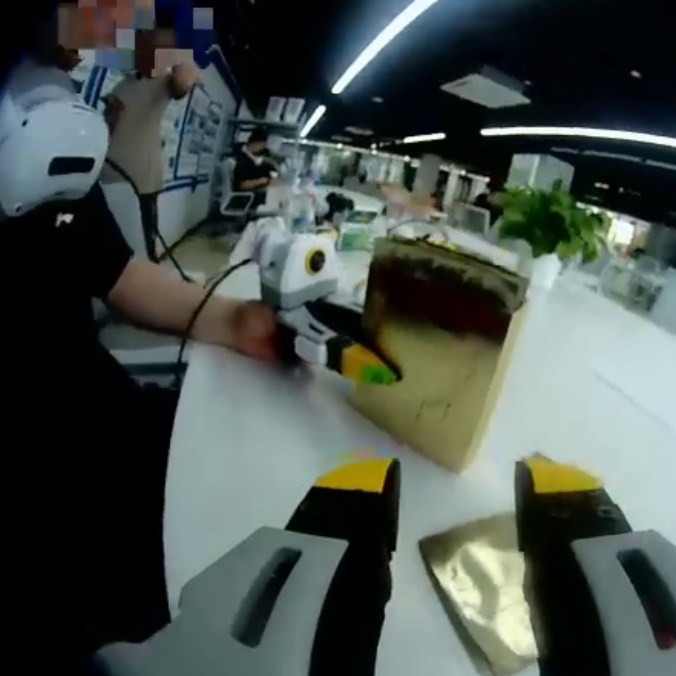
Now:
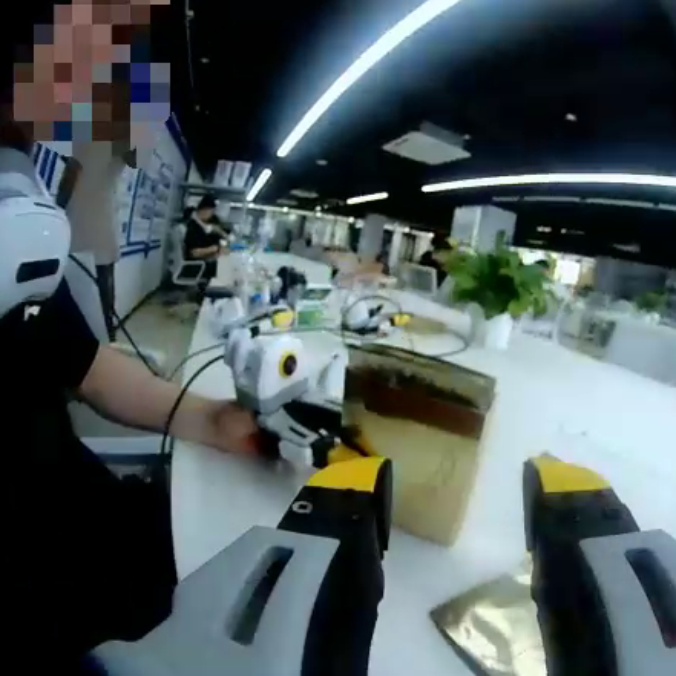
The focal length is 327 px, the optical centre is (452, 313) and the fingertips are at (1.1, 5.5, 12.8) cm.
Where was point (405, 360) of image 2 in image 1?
[434, 252]
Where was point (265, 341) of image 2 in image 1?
[296, 237]
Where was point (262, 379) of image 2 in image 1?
[287, 272]
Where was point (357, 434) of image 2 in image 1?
[376, 335]
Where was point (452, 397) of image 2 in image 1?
[478, 294]
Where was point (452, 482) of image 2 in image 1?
[468, 401]
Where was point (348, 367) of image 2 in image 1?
[373, 258]
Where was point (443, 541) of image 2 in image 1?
[451, 467]
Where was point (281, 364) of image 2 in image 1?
[308, 258]
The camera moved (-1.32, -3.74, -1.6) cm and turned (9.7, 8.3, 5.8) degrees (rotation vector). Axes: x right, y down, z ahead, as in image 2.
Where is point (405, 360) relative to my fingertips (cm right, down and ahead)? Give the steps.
Match in image 1: (434, 252)
Lens distortion: small
Corrected for the turn = (434, 252) rotated by (-9.7, -8.3, -5.8) degrees = (383, 312)
Disparity in y = 312 − 360 = -48 px
Pixels from centre = 312 − 313 = -1 px
Depth = (focal length × move down − pixels from centre × move ahead) / disparity = (327 × (-3.74) − (-1) × (-1.6)) / (-48) = (-1222.98 − 1.6) / (-48) = -1224.58 / (-48) = 25.5 cm
Right of the camera ≈ -3.7 cm
Down from the camera ≈ 3.8 cm
From the fingertips = (right, down, depth) − fingertips = (-3.7, 3.8, 25.5) − (1.1, 5.5, 12.8) = (-4.8, -1.7, 12.7) cm
If I closed now, would that point be between the fingertips? no
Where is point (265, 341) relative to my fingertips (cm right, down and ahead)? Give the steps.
Match in image 1: (296, 237)
Lens distortion: too large to triangulate
Depth by eye ≈ 28.4 cm
Right of the camera ≈ -18.4 cm
Down from the camera ≈ 2.8 cm
From the fingertips = (right, down, depth) − fingertips = (-18.4, 2.8, 28.4) − (1.1, 5.5, 12.8) = (-19.5, -2.7, 15.6) cm
If I closed now, would that point be between the fingertips? no
